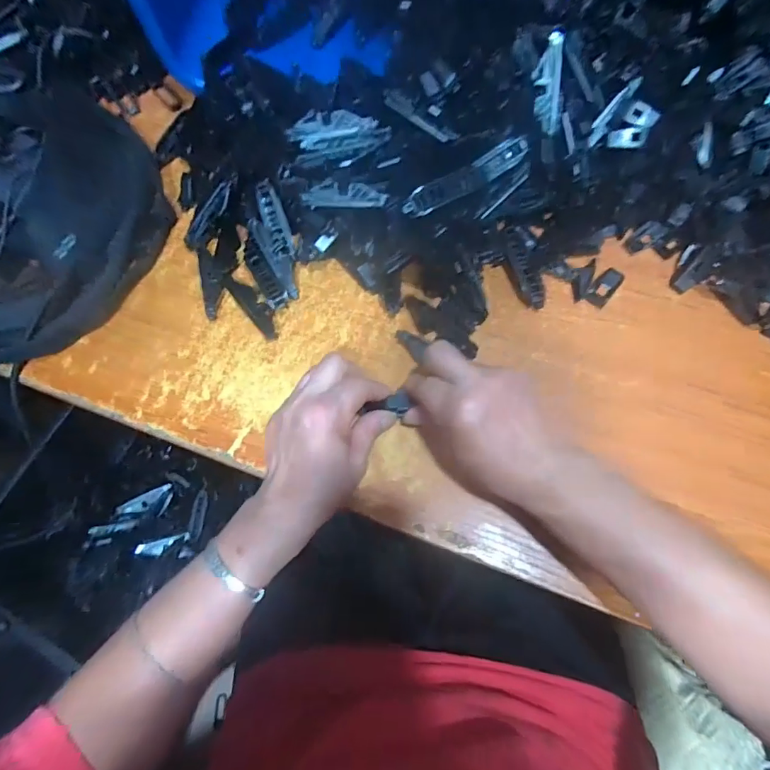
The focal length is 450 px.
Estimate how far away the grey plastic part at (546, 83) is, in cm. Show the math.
Edge pixels: (553, 30), (548, 136)
Actual span: about 9.1 cm
Span in pixels = sqrt((553 - 548)^2 + (136 - 30)^2) = 106 px
Depth = focal length * actual span / span in pixels = 450 * 9.1 / 106 = 38.6 cm
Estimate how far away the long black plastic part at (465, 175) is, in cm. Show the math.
Edge pixels: (403, 213), (528, 145)
Actual span: about 11.6 cm
Span in pixels = sqrt((528 - 403)^2 + (213 - 145)^2) = 142 px
Depth = focal length * actual span / span in pixels = 450 * 11.6 / 142 = 36.8 cm
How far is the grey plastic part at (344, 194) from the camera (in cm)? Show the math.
Edge pixels: (300, 195), (387, 194)
Actual span: about 7.4 cm
Span in pixels = sqrt((387 - 300)^2 + (195 - 194)^2) = 87 px
Depth = focal length * actual span / span in pixels = 450 * 7.4 / 87 = 38.3 cm
